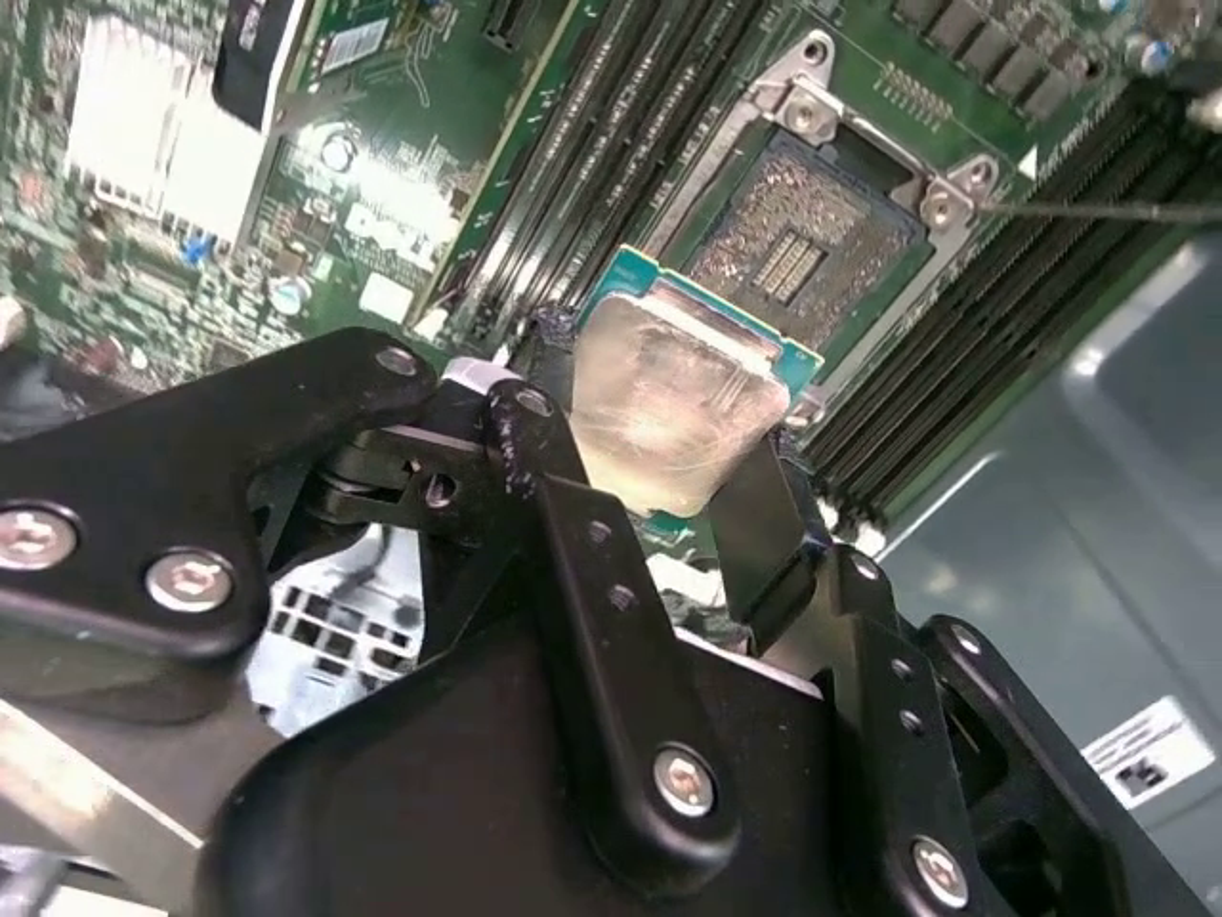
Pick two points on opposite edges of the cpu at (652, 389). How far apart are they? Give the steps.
Real span ~ 4.0 cm
Opposite edges: (574, 342), (748, 446)
Apparent span = sqrt((748 - 574)**2 + (446 - 342)**2) = 203 px
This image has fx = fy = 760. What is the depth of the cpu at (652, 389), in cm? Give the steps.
Distance = focal length * real span / apparent span = 760 * 4.0 / 203 = 15.0 cm
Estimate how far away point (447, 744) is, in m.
0.062
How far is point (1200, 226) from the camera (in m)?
0.206
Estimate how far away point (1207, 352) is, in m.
0.195
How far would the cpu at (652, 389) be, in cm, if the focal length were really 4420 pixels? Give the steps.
Distance = focal length * real span / apparent span = 4420 * 4.0 / 203 = 87.1 cm
